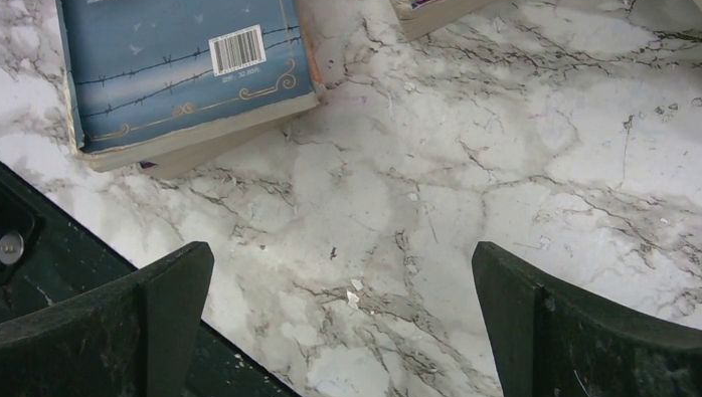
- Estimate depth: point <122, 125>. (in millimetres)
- Relative to the camera, point <122, 125> sits at a depth of 244 mm.
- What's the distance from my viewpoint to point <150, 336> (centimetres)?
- Point <150, 336> is at a depth of 10.5 cm.
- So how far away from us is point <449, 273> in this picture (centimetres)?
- In this image, the depth of point <449, 273> is roughly 26.8 cm.
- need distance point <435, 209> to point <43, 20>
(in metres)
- The estimated distance from point <43, 20> to point <435, 209> is 0.409 m.
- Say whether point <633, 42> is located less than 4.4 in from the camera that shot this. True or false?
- false
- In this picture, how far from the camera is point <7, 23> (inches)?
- Point <7, 23> appears at a camera distance of 16.8 in.
